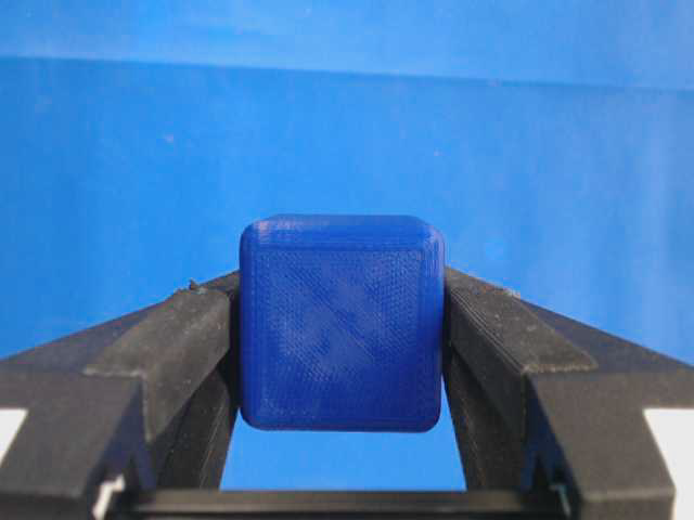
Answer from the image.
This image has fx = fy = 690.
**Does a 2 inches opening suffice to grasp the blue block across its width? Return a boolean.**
True

